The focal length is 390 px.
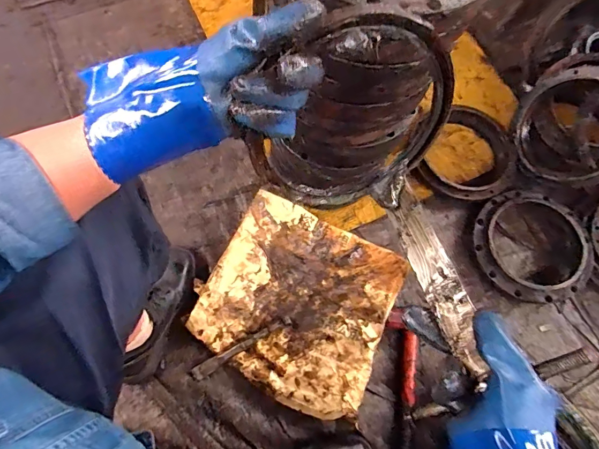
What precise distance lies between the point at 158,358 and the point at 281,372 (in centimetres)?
22.9

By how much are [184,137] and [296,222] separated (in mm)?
494

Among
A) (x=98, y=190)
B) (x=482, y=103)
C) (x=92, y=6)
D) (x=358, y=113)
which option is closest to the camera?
(x=98, y=190)

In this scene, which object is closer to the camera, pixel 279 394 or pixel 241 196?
pixel 279 394

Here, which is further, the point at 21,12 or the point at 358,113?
the point at 21,12

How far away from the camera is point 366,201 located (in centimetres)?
85.8

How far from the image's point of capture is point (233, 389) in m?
0.72

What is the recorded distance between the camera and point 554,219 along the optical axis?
84.3 cm

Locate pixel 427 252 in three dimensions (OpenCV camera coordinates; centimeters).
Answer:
(12.5, 2.8, 37.8)

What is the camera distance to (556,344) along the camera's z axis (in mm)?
771

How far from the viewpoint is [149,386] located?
0.72 meters

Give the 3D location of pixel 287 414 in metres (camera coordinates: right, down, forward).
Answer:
(-0.022, 0.353, 0.710)

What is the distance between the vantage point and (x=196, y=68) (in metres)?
0.29

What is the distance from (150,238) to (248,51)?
23.7 cm

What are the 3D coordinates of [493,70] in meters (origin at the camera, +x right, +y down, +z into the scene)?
(0.488, -0.386, 0.985)

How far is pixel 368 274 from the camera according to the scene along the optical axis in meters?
0.77

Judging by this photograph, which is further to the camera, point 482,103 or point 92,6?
point 92,6

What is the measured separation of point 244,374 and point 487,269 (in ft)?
1.75

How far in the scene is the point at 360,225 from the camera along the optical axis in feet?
2.78

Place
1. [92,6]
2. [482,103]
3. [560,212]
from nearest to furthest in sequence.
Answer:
[560,212] < [482,103] < [92,6]

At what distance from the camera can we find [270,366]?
2.384 feet

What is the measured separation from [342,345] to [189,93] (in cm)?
55.3

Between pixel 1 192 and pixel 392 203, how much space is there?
33.8cm
